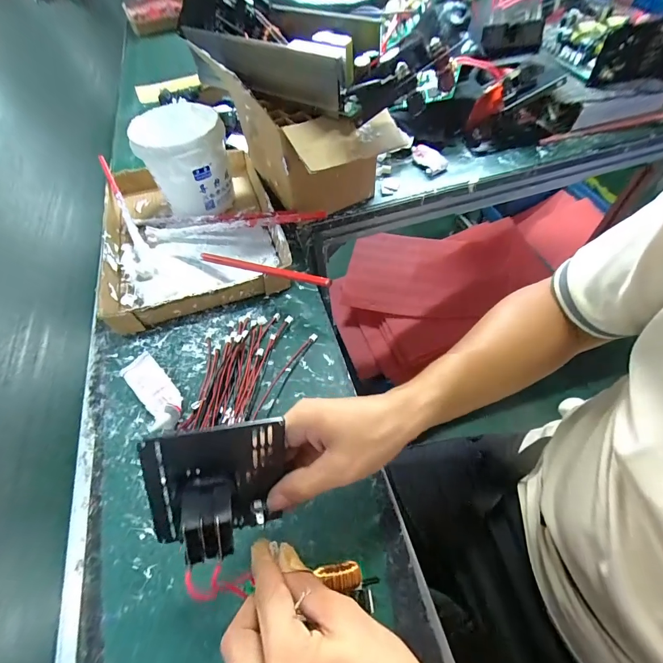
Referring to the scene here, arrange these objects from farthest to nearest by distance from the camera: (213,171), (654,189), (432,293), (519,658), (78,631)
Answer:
(432,293)
(654,189)
(213,171)
(519,658)
(78,631)

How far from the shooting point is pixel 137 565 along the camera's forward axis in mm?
298

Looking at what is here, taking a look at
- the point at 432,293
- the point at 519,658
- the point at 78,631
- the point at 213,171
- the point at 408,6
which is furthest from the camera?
the point at 432,293

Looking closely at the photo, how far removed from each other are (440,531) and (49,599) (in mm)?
405

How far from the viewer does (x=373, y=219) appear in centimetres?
55.8

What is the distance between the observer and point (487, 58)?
1.949 ft

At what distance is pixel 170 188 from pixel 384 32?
0.49 metres

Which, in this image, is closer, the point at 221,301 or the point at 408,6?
the point at 221,301

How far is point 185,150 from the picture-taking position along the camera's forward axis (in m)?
0.47

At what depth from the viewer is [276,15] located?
503 mm

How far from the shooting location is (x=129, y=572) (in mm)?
296

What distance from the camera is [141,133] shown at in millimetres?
549

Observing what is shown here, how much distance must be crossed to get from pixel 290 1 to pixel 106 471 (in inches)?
38.88

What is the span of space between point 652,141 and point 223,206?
2.345 feet

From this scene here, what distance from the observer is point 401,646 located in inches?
7.72

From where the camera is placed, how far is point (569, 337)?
1.121ft

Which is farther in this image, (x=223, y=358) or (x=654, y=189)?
(x=654, y=189)

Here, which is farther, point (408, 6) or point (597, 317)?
point (408, 6)

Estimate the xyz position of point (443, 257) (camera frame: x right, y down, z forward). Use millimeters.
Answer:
(317, -209, 1003)

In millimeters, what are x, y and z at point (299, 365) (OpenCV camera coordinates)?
(-36, 38, 398)

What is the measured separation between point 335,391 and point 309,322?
9.7cm

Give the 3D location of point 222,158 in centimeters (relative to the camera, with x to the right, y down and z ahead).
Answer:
(-16.2, -25.8, 52.5)

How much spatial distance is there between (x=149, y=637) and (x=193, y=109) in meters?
0.64
